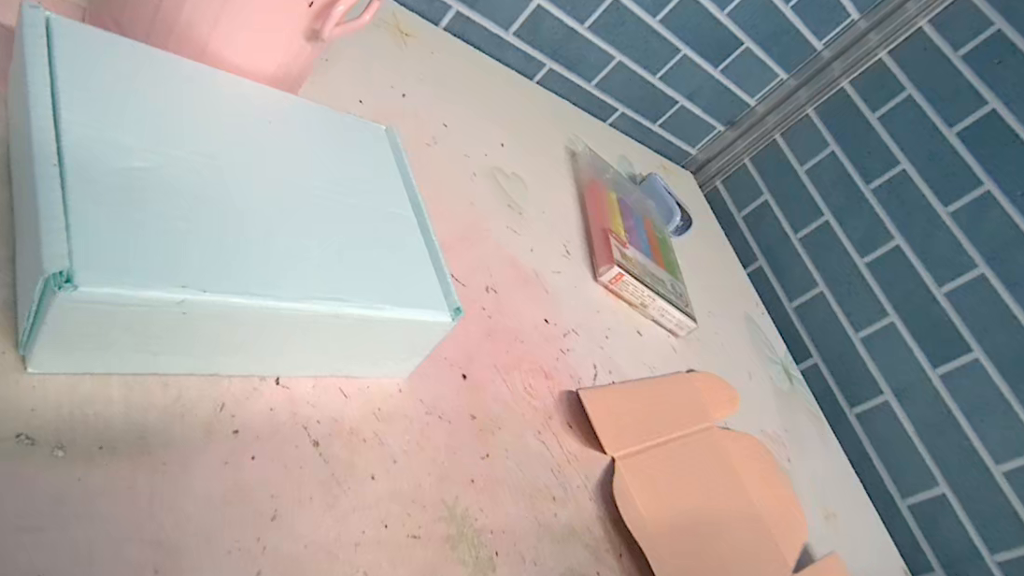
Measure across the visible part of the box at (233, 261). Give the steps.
True size ≈ 11.0 cm
Opposite edges: (232, 374), (236, 77)
Size in the image = √((236 − 232)² + (374 − 77)²) = 297 px
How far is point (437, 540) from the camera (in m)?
0.257
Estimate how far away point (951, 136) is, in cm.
64.5
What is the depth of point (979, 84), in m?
0.632
